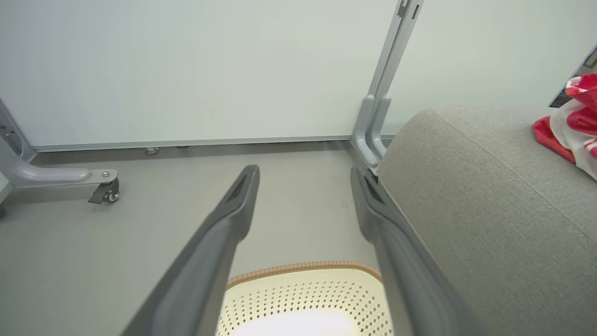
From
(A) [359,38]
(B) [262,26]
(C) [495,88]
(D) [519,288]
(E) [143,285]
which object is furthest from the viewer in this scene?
(C) [495,88]

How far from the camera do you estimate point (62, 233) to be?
492 mm

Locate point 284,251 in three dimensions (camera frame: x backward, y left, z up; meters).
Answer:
(-0.543, 0.034, -0.215)

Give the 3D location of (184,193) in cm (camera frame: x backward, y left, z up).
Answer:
(-62.8, 31.4, -9.1)

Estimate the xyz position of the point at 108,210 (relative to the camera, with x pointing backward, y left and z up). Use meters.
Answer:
(-0.553, 0.474, -0.124)

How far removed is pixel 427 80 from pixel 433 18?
0.649 ft

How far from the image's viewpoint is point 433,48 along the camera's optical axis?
2.274 ft

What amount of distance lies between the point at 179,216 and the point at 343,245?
422mm

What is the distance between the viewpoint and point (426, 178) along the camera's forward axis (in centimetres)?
46.2

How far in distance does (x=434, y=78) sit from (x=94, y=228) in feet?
3.507

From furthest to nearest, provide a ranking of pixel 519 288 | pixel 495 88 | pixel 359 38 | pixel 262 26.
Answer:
pixel 495 88 > pixel 359 38 > pixel 262 26 > pixel 519 288

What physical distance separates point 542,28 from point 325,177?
3.024 feet

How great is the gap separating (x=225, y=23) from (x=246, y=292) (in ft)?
1.812

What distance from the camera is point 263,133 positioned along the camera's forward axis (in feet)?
2.408

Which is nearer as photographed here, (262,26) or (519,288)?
(519,288)

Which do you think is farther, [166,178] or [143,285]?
[166,178]

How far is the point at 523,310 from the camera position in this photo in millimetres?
295

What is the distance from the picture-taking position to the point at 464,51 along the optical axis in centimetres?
72.6

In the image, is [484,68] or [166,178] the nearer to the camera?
[166,178]

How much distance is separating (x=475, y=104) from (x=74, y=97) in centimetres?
92.6

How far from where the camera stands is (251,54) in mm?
573

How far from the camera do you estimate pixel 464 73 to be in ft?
2.577

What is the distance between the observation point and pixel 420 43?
672 millimetres
